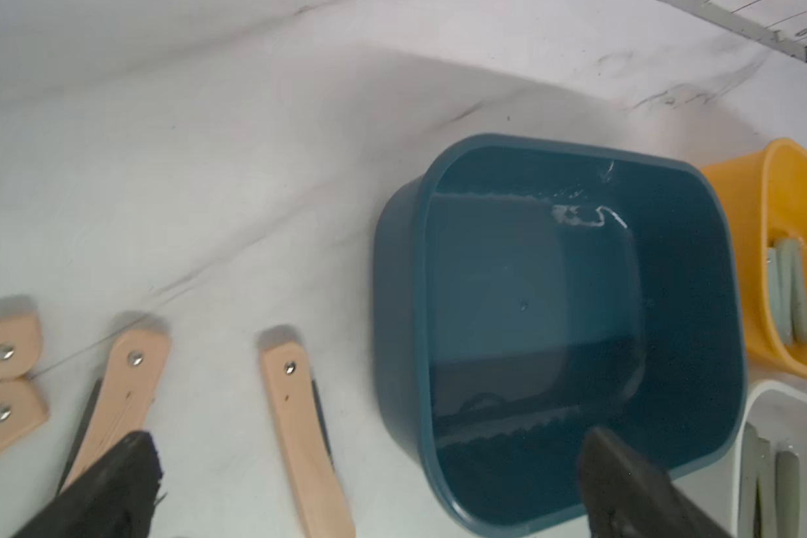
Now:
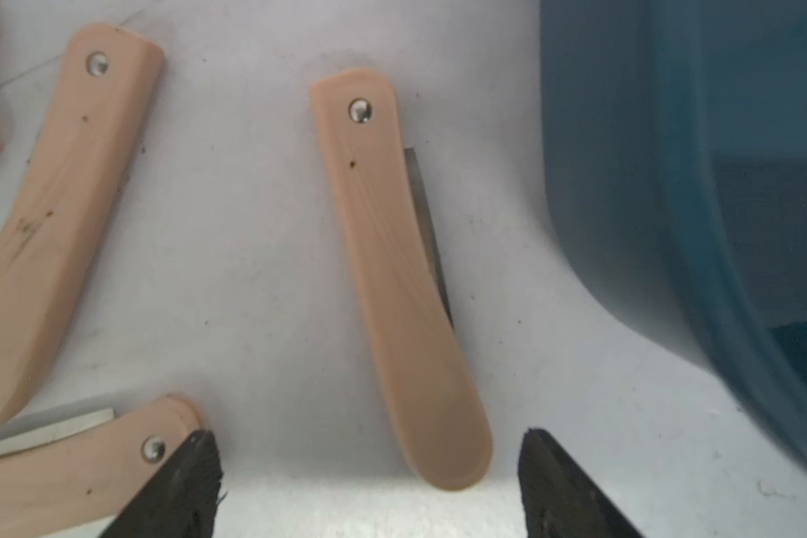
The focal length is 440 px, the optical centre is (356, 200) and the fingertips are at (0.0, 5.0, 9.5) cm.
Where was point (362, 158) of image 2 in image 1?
[292, 393]
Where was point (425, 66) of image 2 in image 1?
[317, 329]
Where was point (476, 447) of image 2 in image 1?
[346, 536]
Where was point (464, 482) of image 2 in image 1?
out of view
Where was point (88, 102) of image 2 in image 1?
[130, 383]
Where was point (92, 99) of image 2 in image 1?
[133, 381]
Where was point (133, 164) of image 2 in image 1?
[147, 411]
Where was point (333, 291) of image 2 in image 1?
[269, 465]
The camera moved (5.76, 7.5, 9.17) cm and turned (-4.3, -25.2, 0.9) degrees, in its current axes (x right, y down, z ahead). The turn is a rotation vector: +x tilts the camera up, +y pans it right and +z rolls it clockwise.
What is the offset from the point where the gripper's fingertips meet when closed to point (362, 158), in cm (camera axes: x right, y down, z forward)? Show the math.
Same point in image 1: (292, 393)
Lens distortion: small, but non-square pixels can throw off triangulation
Depth by eye: about 10.4 cm
Right of the camera = (x - centre x) * depth / focal length = (362 - 356) * 10.4 / 440 = 0.1 cm
Down from the camera = (y - centre y) * depth / focal length = (158 - 200) * 10.4 / 440 = -1.0 cm
Offset = (right, down, depth) - fingertips = (0.1, -1.0, 10.4) - (0.0, 5.0, 9.5) = (0.1, -6.0, 0.9) cm
Is that point where the fingertips would close? no
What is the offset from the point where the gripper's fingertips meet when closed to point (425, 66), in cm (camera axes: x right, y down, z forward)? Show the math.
Same point in image 1: (317, 329)
Lens distortion: small, but non-square pixels can throw off triangulation
Depth by eye: about 11.3 cm
Right of the camera: about 1.8 cm
Down from the camera: about -3.2 cm
Offset = (right, down, depth) - fingertips = (1.8, -3.2, 11.3) - (0.0, 5.0, 9.5) = (1.8, -8.2, 1.8) cm
Is that point where the fingertips would close? no
